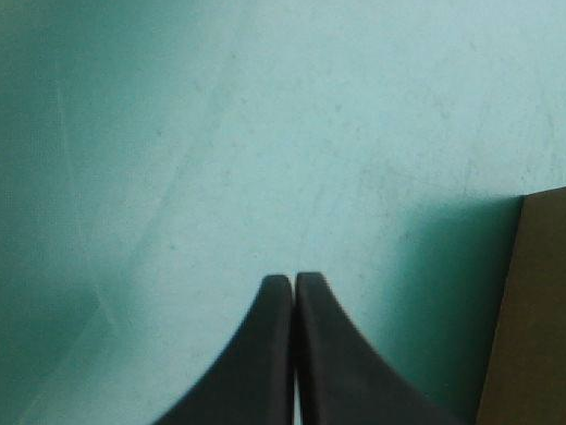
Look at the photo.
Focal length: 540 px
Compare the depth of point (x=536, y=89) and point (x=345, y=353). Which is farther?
Point (x=536, y=89)
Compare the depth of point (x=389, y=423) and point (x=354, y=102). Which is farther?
Point (x=354, y=102)
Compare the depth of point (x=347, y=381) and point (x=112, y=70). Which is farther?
Point (x=112, y=70)
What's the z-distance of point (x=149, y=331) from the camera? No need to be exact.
Around 9 in
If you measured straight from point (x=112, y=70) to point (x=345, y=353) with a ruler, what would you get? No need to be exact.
Around 8 in
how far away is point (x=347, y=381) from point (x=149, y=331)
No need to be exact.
Around 7 in
